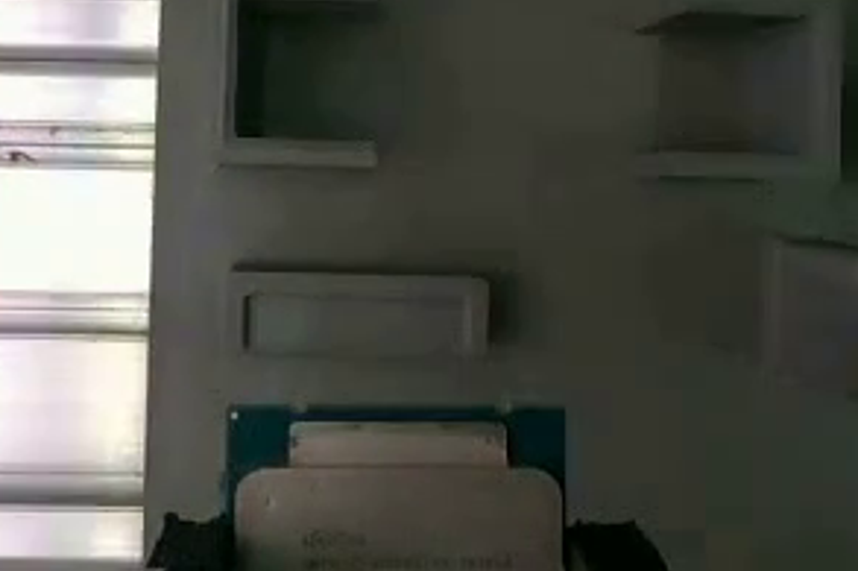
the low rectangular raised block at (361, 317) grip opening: 1.8cm.
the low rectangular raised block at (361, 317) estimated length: 5.4cm.
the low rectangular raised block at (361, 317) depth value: 25.3cm.
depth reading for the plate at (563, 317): 26.7cm.
